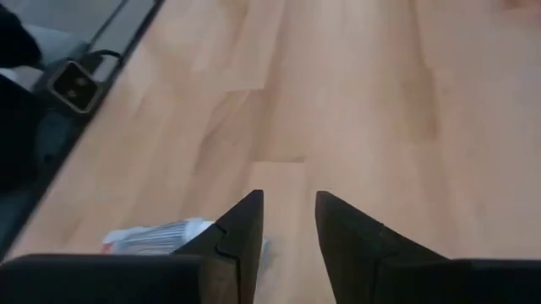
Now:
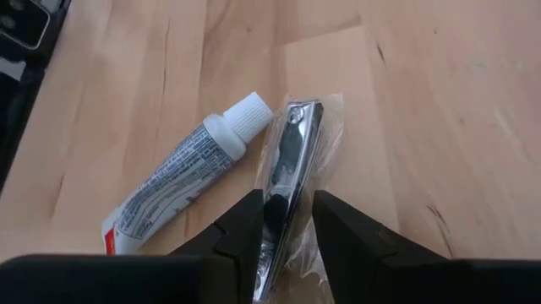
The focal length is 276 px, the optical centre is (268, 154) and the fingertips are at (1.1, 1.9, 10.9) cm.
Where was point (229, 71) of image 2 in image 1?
[213, 174]
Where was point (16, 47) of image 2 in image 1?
[71, 111]
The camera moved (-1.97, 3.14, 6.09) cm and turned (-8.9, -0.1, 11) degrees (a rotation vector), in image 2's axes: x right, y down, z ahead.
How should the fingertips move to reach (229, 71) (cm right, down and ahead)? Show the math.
Same point in image 1: (213, 174)
Lens distortion: small
With the camera's turn undone = (213, 174) rotated by (8.9, 0.1, -11) degrees = (214, 141)
Parallax in y = 141 − 71 = 70 px
Pixels from centre = 141 − 154 = -13 px
Depth = (focal length × move down − pixels from centre × move ahead) / parallax = (276 × 3.14 − (-13) × 6.09) / 70 = (866.64 − (-79.17)) / 70 = 945.81 / 70 = 13.5 cm
Right of the camera = (x − centre x) × depth / focal length = (229 − 268) × 13.5 / 276 = -1.9 cm
Down from the camera = (y − centre y) × depth / focal length = (71 − 154) × 13.5 / 276 = -4.1 cm
From the fingertips = (right, down, depth) − fingertips = (-1.9, -4.1, 13.5) − (1.1, 1.9, 10.9) = (-3.0, -6.0, 2.6) cm
Would closing now pinch that exact spot? no
